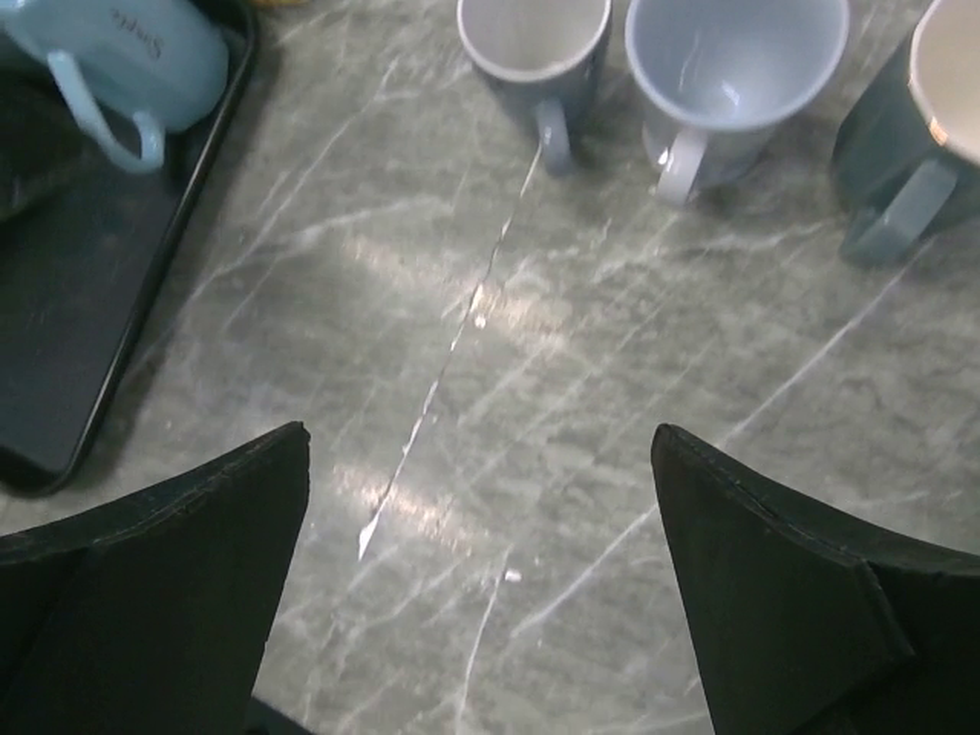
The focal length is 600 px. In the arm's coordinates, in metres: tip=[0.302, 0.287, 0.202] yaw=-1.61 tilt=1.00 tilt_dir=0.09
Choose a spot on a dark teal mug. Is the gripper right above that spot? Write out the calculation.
Dark teal mug: pixel (919, 107)
Spot straight below the gripper: (562, 437)
Offset right in the image ≈ 0.139 m
Offset up in the image ≈ 0.116 m
Image right, in the arm's axes = (cos(yaw), sin(yaw)) = (cos(-1.61), sin(-1.61)) = (-0.039, -0.999)
Image up, in the arm's axes = (-sin(yaw), cos(yaw)) = (0.999, -0.039)
Move = offset right · image right + offset up · image up = 0.139 · (-0.039, -0.999) + 0.116 · (0.999, -0.039) = (0.110, -0.143) m
Goal = tip + move = (0.302, 0.287) + (0.110, -0.143) = (0.412, 0.144) m
Length of the move = √(0.110² + (-0.143)²) = 0.180 m
Lined up (within 0.02 m)? 0.180 ≥ 0.02, so no
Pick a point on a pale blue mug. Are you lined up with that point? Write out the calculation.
Pale blue mug: pixel (735, 69)
Spot straight below the gripper: (562, 437)
Offset right in the image ≈ 0.091 m
Offset up in the image ≈ 0.178 m
Image right, in the arm's axes = (cos(yaw), sin(yaw)) = (cos(-1.61), sin(-1.61)) = (-0.039, -0.999)
Image up, in the arm's axes = (-sin(yaw), cos(yaw)) = (0.999, -0.039)
Move = offset right · image right + offset up · image up = 0.091 · (-0.039, -0.999) + 0.178 · (0.999, -0.039) = (0.174, -0.098) m
Goal = tip + move = (0.302, 0.287) + (0.174, -0.098) = (0.476, 0.189) m
Length of the move = √(0.174² + (-0.098)²) = 0.200 m
Lined up (within 0.02 m)? 0.200 ≥ 0.02, so no
